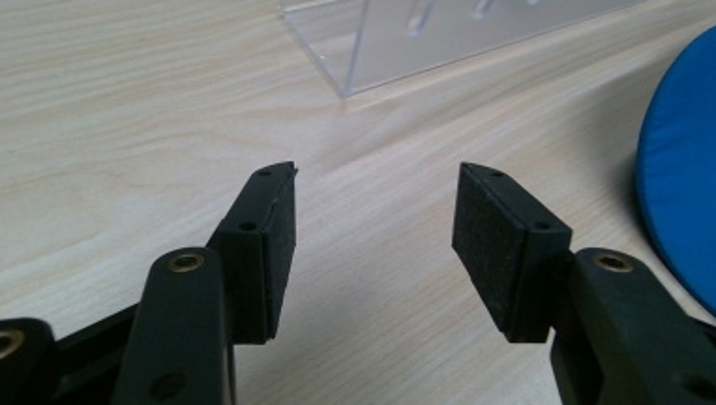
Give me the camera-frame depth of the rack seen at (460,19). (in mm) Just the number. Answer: 183
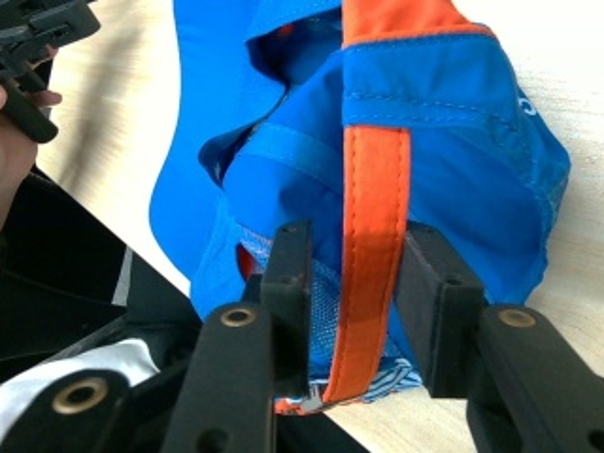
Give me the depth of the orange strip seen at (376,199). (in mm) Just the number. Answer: 88
